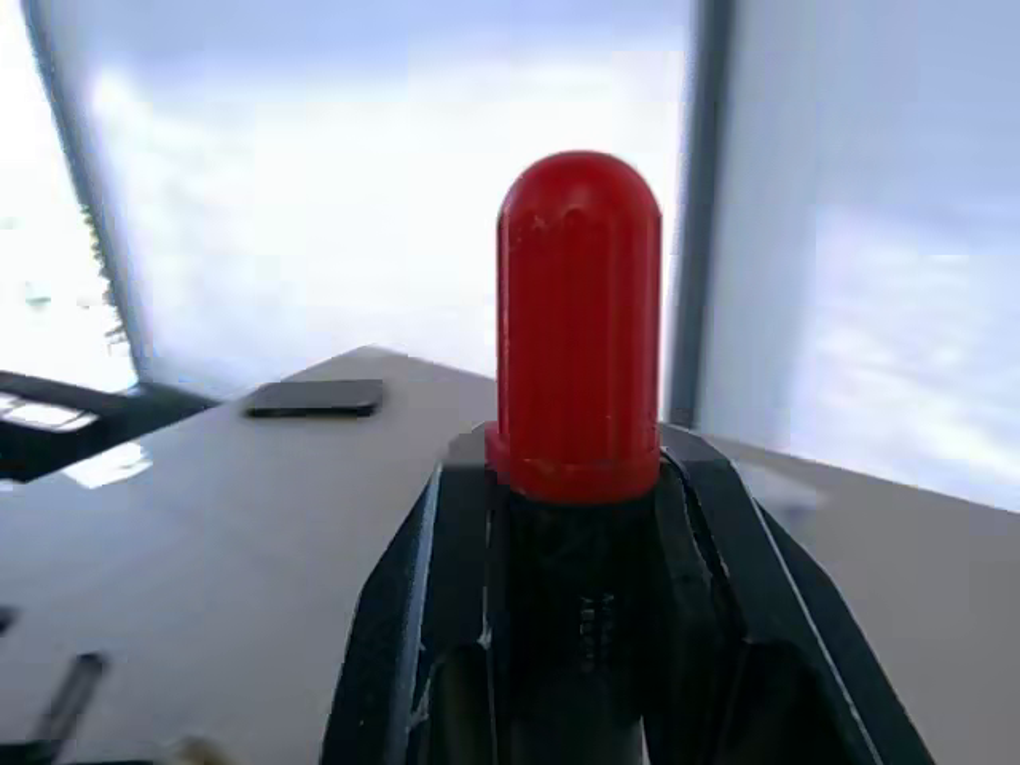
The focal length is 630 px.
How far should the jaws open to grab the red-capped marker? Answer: That'd be about 1.8cm.
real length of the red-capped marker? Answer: I'd guess 3.7cm.
